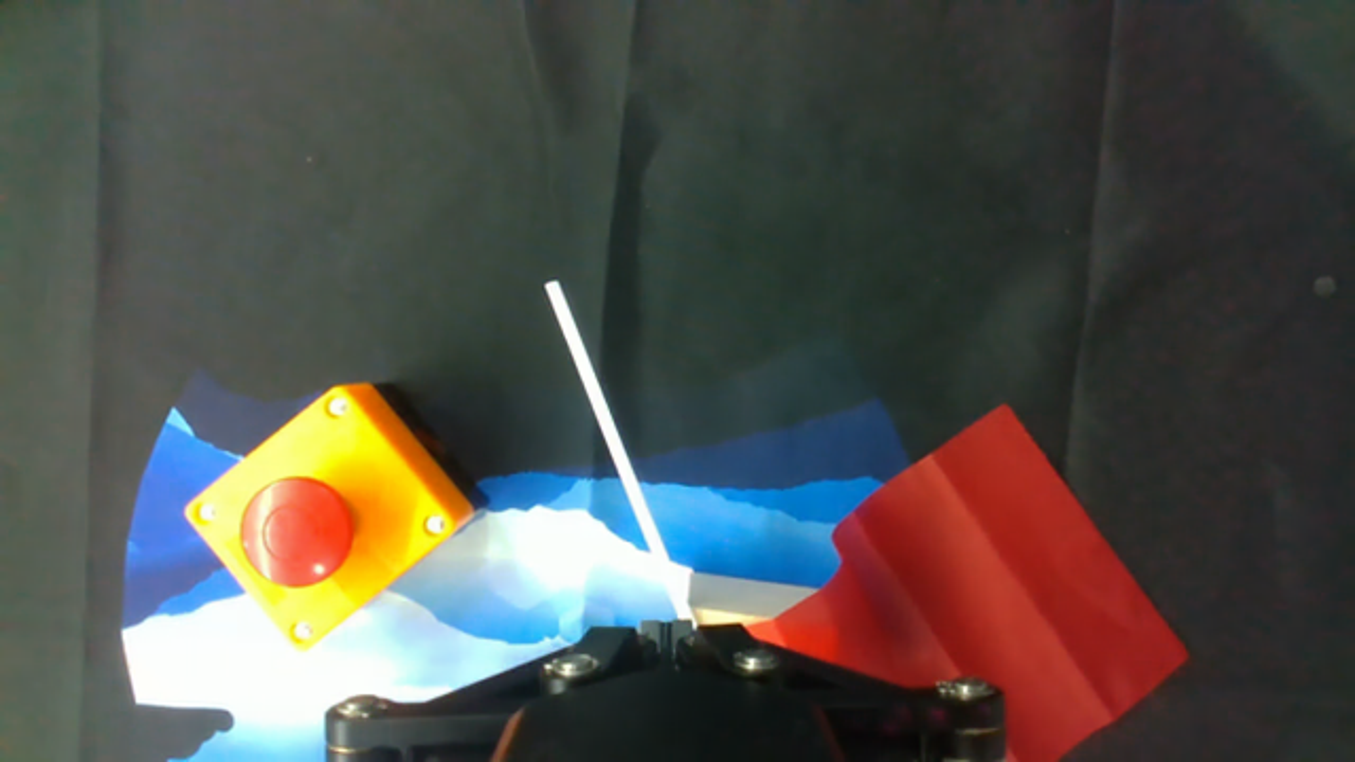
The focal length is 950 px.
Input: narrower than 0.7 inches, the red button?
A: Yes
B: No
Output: B
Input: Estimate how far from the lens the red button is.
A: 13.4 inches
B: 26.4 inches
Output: A
